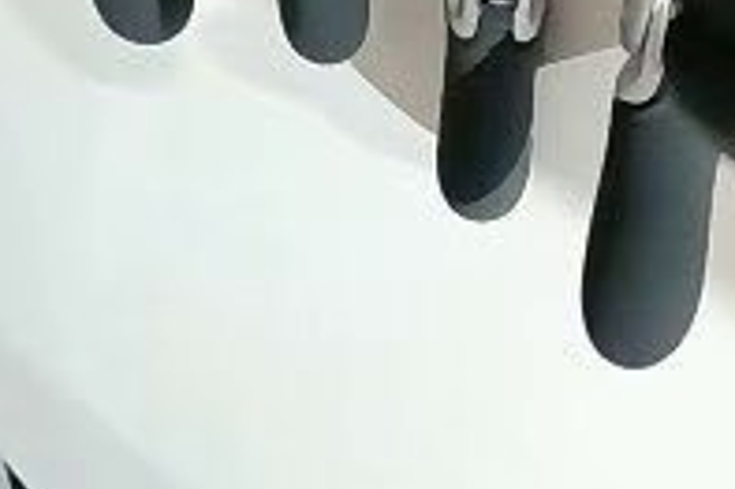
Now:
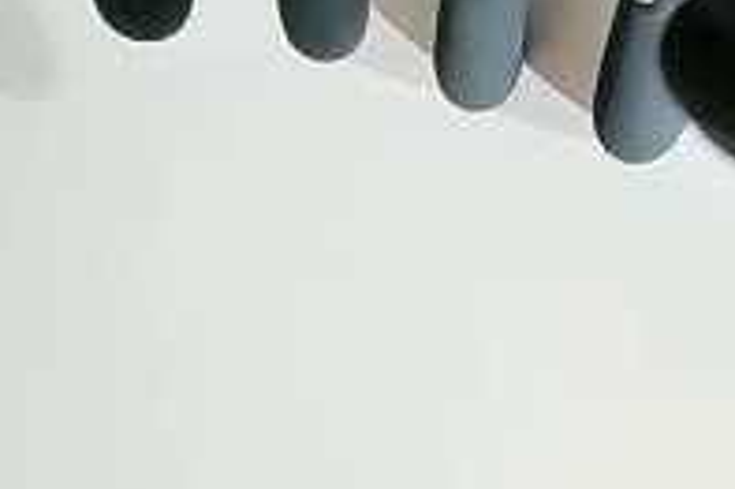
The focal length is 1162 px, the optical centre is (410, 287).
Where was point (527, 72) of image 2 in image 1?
moved
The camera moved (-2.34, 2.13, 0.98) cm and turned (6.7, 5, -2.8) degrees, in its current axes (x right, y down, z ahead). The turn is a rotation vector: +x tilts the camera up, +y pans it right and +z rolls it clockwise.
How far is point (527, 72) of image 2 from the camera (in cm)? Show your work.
In image 1: it moved, so can't triangulate
Depth by eye ≈ 18.5 cm
